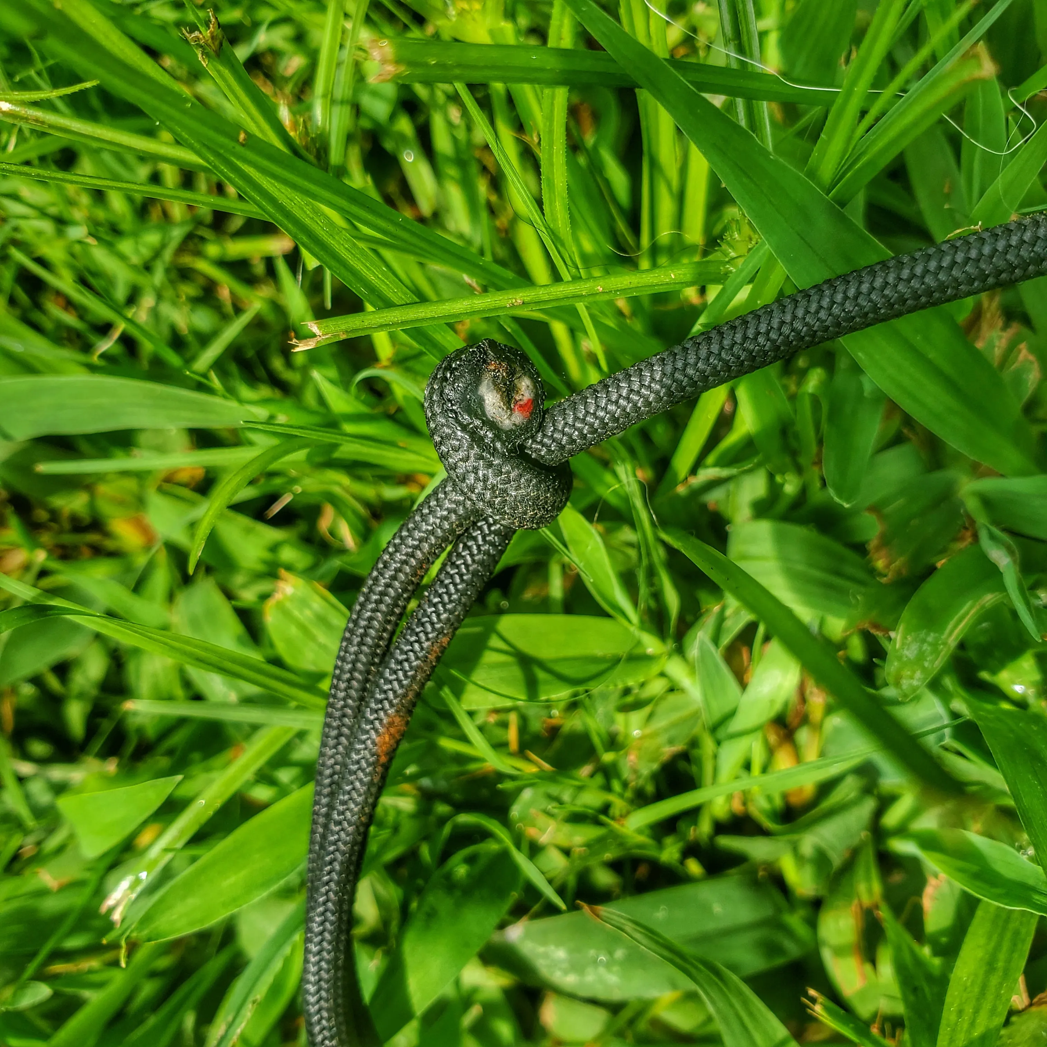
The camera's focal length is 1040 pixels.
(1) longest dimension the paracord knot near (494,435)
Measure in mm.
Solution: close to 18 millimeters
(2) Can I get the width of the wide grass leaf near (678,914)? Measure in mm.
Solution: It's about 11 millimeters across.
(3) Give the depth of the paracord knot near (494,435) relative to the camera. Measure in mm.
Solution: Roughly 97 millimeters from the viewpoint.
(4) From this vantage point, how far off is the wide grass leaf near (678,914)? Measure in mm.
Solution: That's 111 millimeters.
